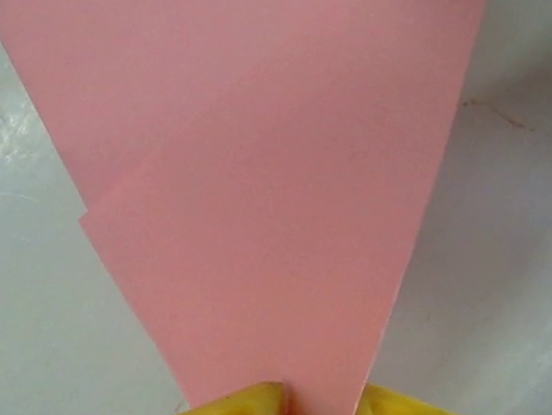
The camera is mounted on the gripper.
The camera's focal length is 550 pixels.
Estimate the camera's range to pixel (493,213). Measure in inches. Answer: 4.4 in.
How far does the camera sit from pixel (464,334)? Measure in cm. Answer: 11.3 cm.
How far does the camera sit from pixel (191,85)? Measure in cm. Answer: 11.4 cm.
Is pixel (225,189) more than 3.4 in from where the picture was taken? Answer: Yes.
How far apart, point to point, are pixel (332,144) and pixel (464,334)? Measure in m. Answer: 0.048 m.
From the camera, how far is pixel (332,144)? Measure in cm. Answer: 10.4 cm.
